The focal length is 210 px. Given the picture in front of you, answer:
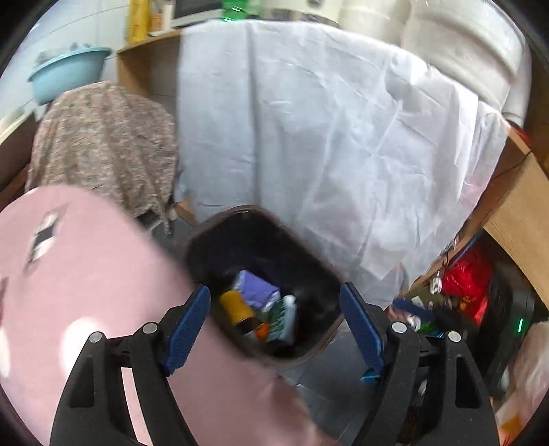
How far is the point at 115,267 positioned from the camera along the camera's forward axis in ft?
0.496

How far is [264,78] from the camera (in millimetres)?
319

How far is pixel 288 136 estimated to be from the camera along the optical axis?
0.356 metres

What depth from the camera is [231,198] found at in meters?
0.568

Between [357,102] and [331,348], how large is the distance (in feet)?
2.853

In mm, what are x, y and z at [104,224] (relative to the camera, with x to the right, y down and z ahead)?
(-189, -6, 176)

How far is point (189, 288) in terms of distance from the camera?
0.544 feet

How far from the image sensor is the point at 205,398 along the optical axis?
0.341ft

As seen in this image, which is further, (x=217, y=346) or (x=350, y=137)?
(x=350, y=137)

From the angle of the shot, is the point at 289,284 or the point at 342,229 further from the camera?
the point at 289,284

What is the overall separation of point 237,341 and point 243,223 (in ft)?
0.815

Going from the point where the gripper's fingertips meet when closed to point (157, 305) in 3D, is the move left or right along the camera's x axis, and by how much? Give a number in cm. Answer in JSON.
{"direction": "left", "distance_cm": 9.3}

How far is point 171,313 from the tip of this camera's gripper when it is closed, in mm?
68

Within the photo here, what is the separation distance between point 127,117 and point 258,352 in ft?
2.461

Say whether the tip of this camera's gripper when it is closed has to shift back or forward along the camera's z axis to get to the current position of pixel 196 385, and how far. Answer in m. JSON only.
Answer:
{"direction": "back", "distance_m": 0.021}

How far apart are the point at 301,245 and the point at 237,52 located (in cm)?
42.1

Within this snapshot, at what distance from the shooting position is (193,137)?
0.478m

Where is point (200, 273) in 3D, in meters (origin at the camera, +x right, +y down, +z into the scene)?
(-0.164, 0.094, 0.436)

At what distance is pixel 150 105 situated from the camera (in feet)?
1.887

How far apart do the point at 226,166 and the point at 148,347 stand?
0.493 m

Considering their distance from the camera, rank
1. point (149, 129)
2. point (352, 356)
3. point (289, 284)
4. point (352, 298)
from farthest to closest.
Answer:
point (352, 356), point (149, 129), point (289, 284), point (352, 298)

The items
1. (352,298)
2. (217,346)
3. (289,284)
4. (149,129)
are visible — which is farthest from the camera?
(149,129)

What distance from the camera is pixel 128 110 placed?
1.576 ft

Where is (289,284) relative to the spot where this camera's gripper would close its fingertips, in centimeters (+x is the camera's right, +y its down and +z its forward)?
(3.5, 10.0, 37.7)

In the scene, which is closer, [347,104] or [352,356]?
[347,104]

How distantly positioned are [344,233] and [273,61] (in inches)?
13.85

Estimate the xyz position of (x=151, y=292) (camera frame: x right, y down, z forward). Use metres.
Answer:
(-0.102, 0.051, 0.147)
